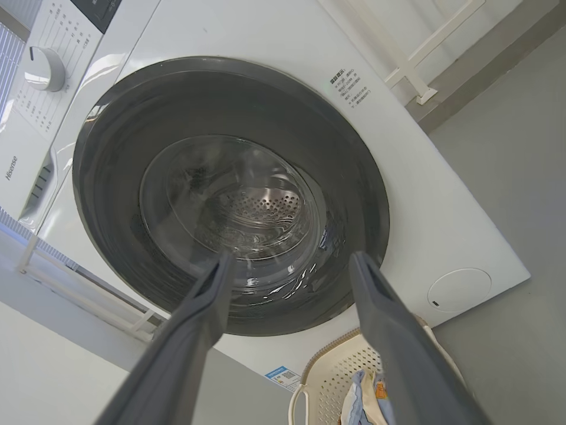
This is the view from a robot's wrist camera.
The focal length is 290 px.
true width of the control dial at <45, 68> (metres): 0.052
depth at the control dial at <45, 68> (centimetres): 35.6
